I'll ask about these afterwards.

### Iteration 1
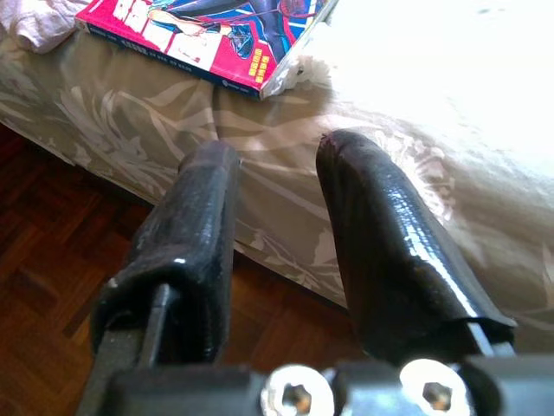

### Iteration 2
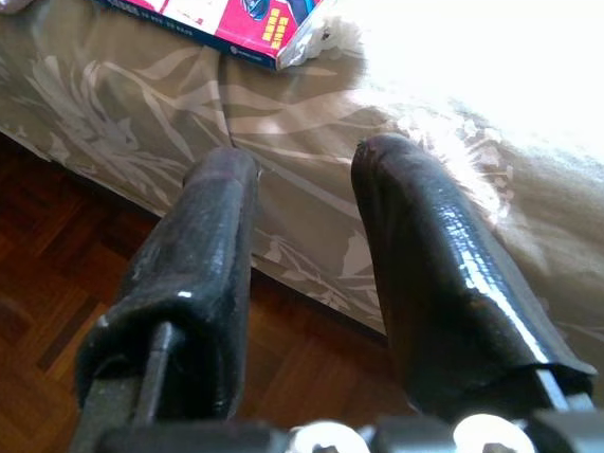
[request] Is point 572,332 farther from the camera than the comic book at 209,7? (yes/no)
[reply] No
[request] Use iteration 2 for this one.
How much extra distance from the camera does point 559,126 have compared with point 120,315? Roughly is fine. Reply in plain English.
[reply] Looks like 18 centimetres.
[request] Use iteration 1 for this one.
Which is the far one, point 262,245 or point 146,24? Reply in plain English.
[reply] It would be point 262,245.
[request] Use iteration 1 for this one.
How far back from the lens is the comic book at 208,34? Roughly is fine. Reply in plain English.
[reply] About 30 centimetres.
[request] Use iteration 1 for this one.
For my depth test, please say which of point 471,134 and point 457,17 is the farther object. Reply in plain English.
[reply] Point 457,17 is deeper.
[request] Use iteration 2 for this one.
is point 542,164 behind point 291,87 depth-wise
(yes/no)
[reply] No
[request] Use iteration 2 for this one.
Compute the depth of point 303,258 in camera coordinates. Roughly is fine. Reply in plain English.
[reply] Looks like 38 centimetres.
